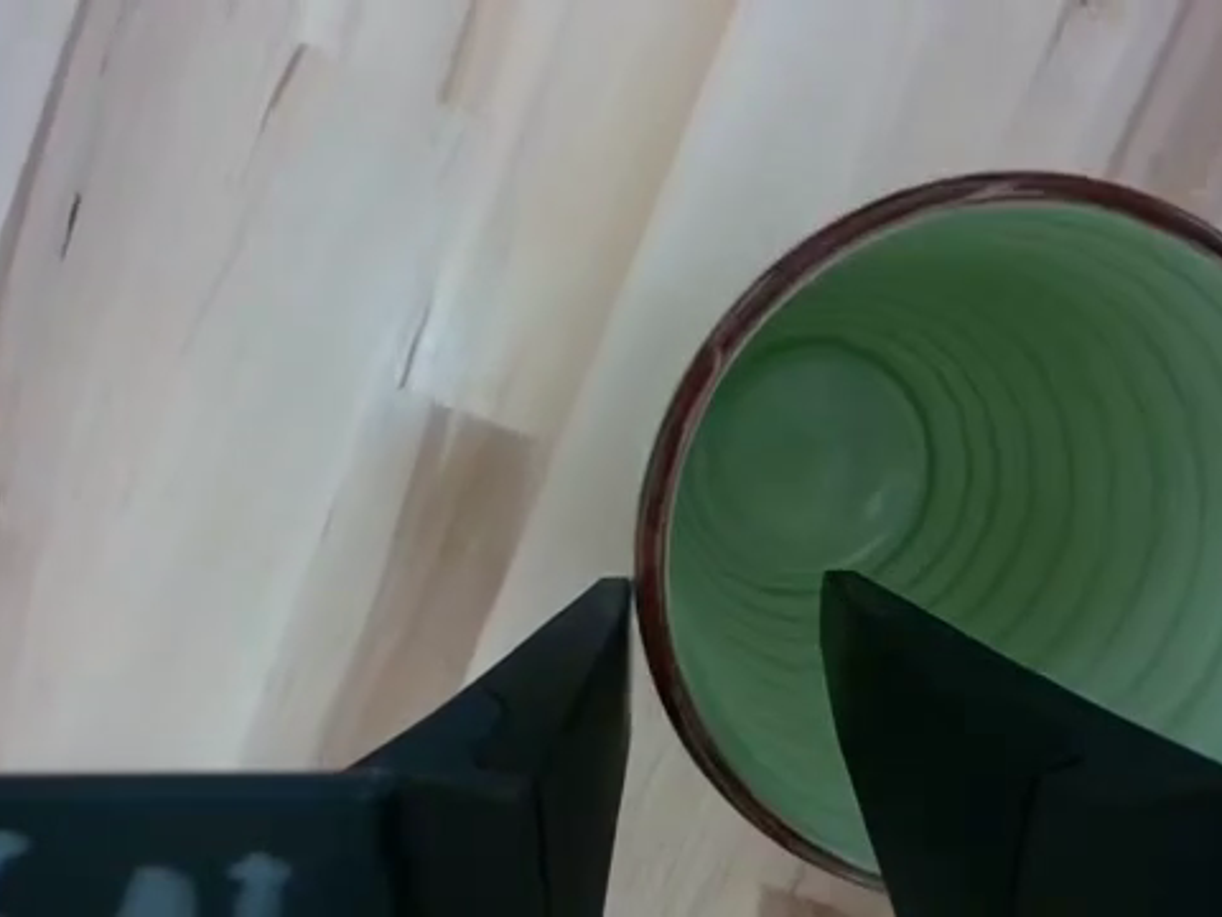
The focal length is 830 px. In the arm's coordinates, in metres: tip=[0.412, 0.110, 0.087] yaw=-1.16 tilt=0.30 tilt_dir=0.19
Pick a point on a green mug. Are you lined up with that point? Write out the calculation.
Green mug: pixel (1009, 411)
Where the gripper would land: (672, 535)
Gap right in the image ≈ 0.060 m
Gap up in the image ≈ 0.026 m
Image right, in the arm's axes = (cos(yaw), sin(yaw)) = (cos(-1.16), sin(-1.16)) = (0.399, -0.917)
Image up, in the arm's axes = (-sin(yaw), cos(yaw)) = (0.917, 0.399)
Move = gap right · image right + gap up · image up = 0.060 · (0.399, -0.917) + 0.026 · (0.917, 0.399) = (0.048, -0.045) m
Goal = tip + move = (0.412, 0.110) + (0.048, -0.045) = (0.460, 0.065) m
Length of the move = √(0.048² + (-0.045)²) = 0.066 m
Lined up (within 0.02 m)? 0.066 ≥ 0.02, so no
